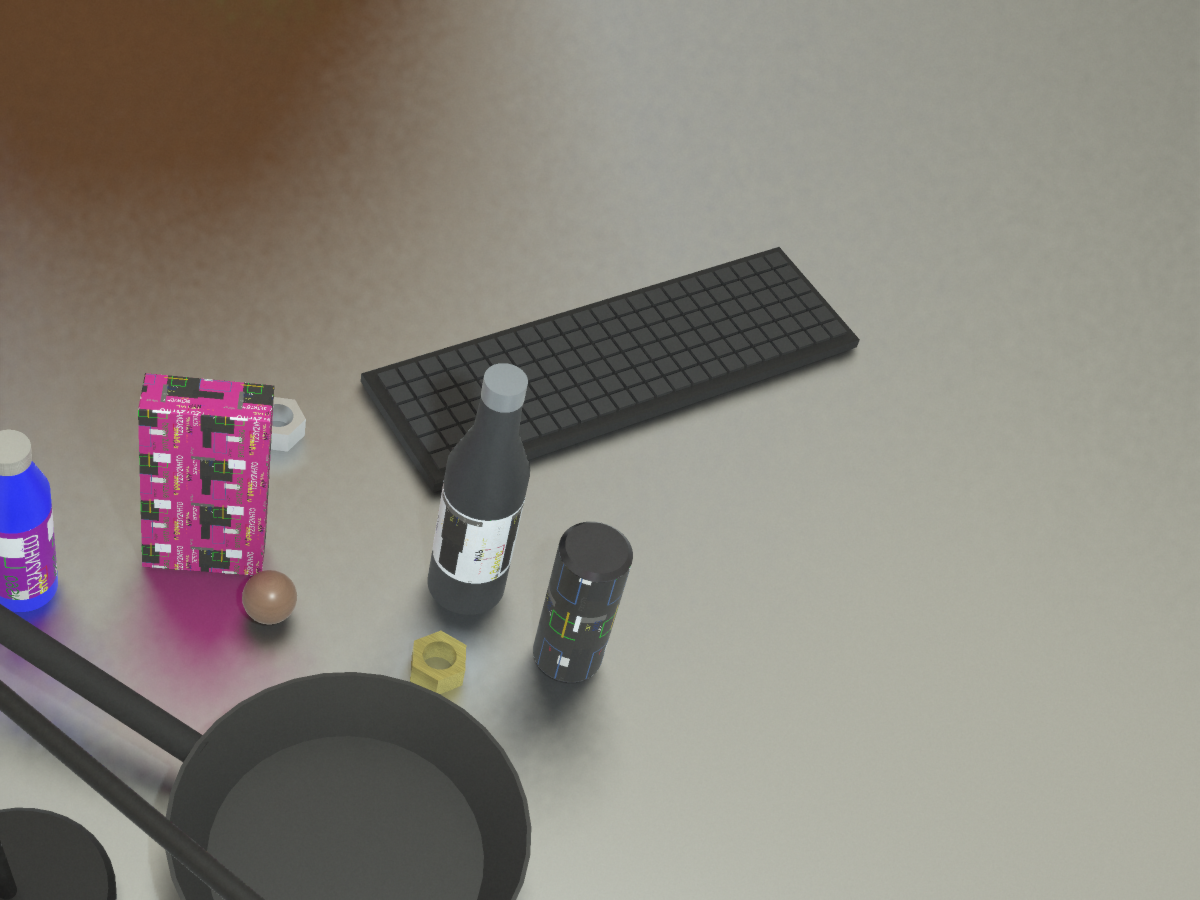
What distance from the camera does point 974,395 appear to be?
1.634 metres

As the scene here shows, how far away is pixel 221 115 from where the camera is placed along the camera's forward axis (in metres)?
1.707

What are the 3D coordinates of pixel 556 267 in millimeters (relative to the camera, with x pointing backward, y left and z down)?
(-1649, 39, -166)

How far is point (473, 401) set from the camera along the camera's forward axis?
1.501 meters

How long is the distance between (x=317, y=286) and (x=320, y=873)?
1.850ft

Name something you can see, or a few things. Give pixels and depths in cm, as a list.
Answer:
- bottle [482, 500]: 127.8 cm
- can [582, 601]: 127.6 cm

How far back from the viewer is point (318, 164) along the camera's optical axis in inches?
66.35

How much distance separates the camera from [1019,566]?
1509 mm

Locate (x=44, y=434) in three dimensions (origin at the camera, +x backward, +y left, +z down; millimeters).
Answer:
(-1424, 435, -12)

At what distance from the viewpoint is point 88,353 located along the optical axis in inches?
58.51

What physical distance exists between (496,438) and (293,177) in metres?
0.526

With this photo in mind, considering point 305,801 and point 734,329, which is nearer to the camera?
point 305,801

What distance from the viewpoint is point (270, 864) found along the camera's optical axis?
47.80 inches

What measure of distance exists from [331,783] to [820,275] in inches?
28.03

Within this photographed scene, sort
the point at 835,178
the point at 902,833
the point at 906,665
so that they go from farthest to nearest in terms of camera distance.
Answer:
the point at 835,178 → the point at 906,665 → the point at 902,833

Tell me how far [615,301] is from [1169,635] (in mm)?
547

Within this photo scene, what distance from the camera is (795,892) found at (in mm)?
1273

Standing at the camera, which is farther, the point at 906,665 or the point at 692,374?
the point at 692,374
